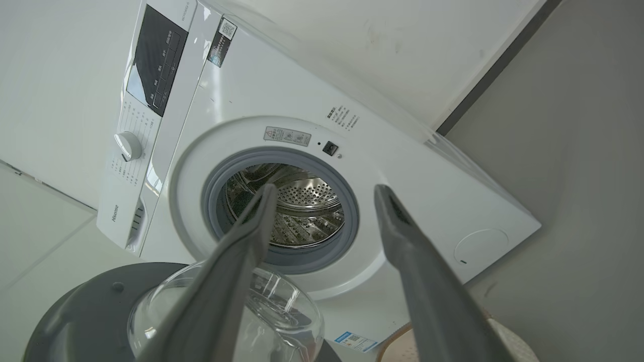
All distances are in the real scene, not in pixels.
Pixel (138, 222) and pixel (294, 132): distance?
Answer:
431 millimetres
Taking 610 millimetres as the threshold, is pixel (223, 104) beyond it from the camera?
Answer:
No
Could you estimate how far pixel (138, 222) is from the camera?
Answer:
564 millimetres
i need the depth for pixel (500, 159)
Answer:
702 millimetres
